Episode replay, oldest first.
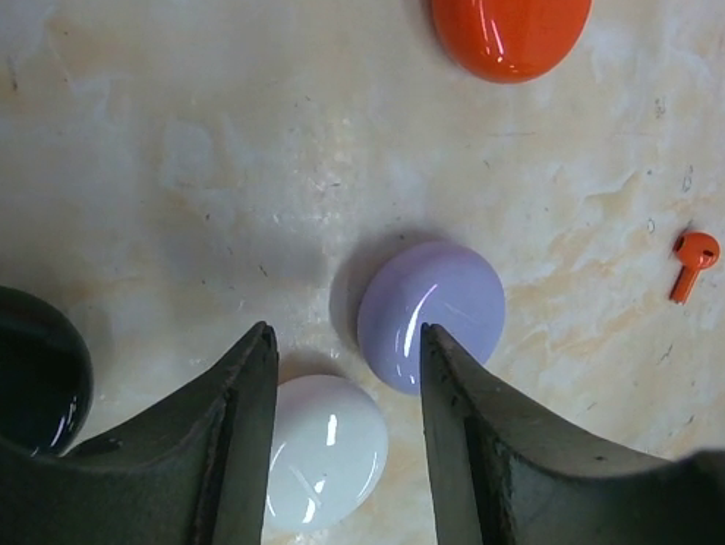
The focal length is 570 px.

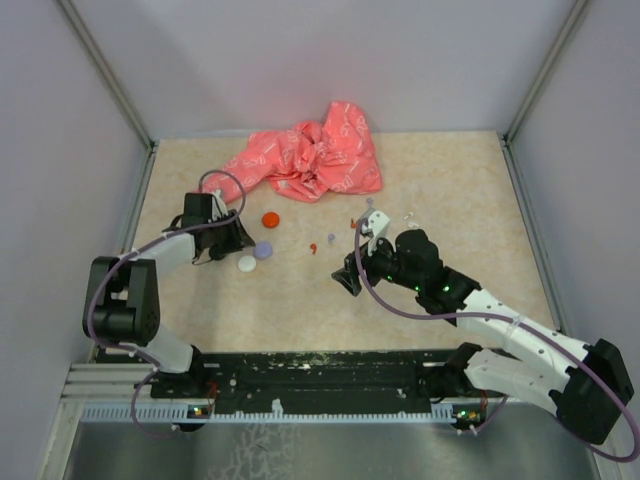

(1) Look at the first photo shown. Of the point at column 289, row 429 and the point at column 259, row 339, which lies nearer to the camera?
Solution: The point at column 259, row 339
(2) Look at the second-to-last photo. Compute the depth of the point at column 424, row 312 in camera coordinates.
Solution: Approximately 6.6 inches
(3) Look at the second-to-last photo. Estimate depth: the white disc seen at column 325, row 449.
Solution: Approximately 6.5 inches
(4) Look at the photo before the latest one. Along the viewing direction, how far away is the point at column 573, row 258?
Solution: Approximately 8.6 inches
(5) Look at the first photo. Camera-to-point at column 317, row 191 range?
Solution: Approximately 6.4 inches
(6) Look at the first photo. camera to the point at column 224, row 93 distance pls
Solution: Approximately 5.6 inches
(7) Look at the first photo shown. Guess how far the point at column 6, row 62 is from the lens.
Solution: Approximately 4.7 inches
